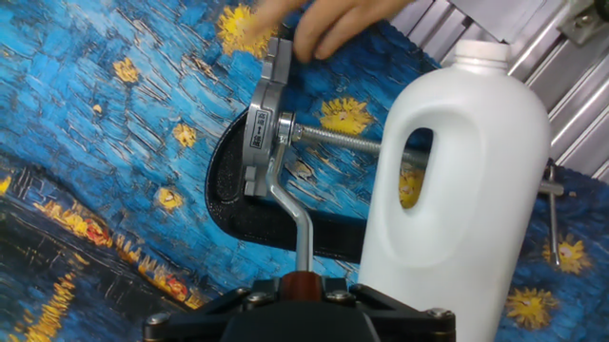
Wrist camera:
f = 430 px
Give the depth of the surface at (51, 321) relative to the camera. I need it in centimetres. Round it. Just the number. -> 48
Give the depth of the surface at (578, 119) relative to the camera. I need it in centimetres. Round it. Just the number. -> 42
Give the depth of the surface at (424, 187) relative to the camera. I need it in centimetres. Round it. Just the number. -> 36
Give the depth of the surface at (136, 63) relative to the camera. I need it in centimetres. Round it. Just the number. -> 41
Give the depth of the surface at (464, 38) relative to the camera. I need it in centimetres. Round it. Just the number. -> 40
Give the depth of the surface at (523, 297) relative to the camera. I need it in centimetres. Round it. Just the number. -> 46
